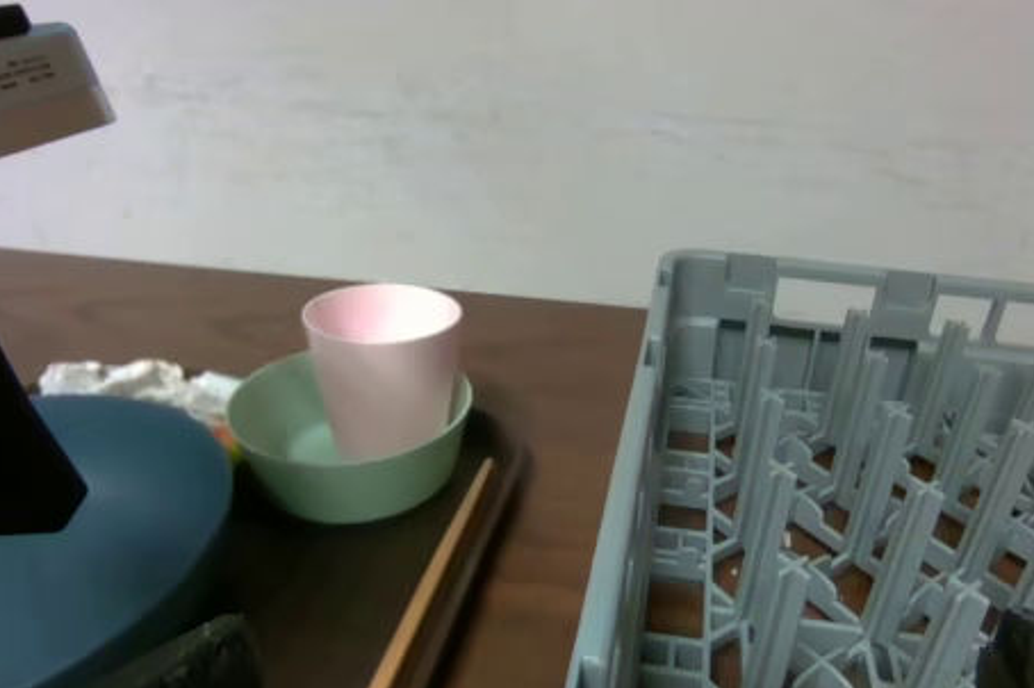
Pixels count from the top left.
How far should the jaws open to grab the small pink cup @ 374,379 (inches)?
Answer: The small pink cup @ 374,379: about 2.6 inches.
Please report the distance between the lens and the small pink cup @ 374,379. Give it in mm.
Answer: It's about 341 millimeters away.
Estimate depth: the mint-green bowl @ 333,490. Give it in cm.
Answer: The depth is 33.4 centimeters.
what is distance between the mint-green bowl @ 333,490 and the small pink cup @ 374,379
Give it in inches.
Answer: About 2.1 inches.
